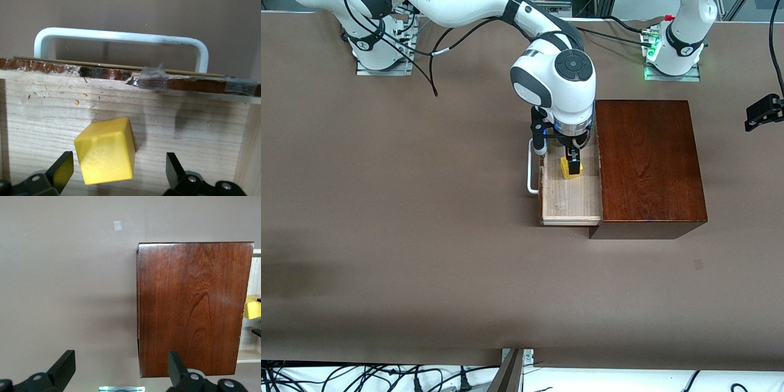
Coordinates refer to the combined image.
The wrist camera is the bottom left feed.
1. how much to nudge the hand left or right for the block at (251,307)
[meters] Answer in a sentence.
The TCP must translate sideways to align with the block at (251,307), by 0.334 meters right.
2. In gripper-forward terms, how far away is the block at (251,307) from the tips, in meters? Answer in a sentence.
In the pointing direction, the distance still to close between the jaws and the block at (251,307) is 0.261 meters.
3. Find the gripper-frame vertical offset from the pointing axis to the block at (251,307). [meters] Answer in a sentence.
In the gripper's frame, the block at (251,307) sits relative to its pointing line, up or down, at 0.008 meters up.
